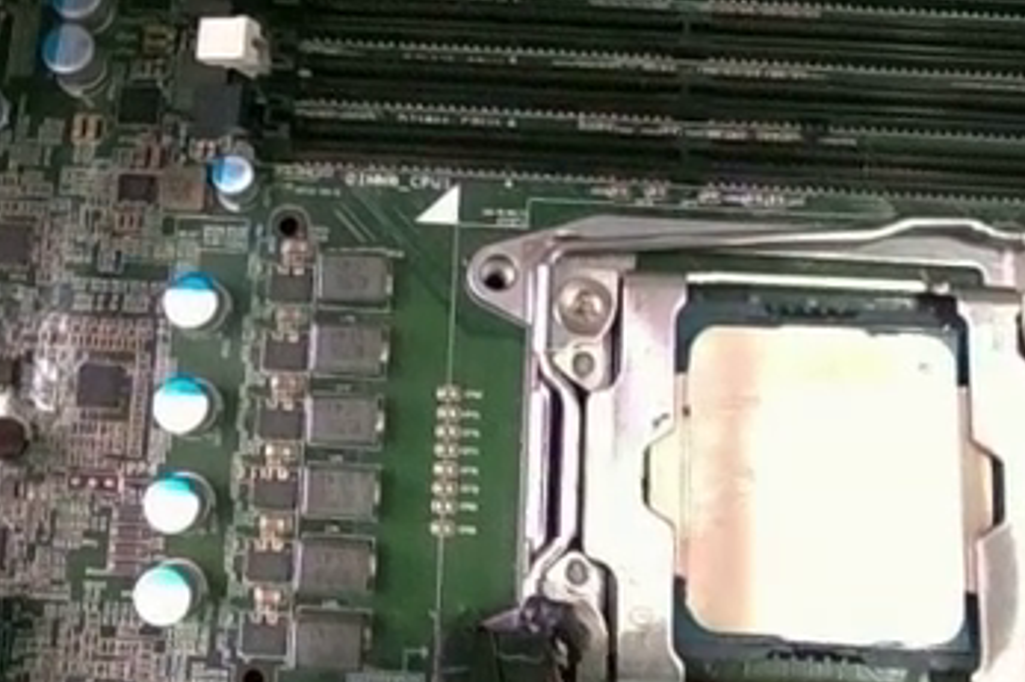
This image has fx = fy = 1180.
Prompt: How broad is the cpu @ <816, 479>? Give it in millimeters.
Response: About 44mm

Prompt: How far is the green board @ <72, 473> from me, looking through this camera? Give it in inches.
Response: About 6.8in

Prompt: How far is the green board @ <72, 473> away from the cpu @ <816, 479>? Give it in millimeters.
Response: About 108mm

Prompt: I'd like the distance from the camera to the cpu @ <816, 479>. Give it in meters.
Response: About 0.165m

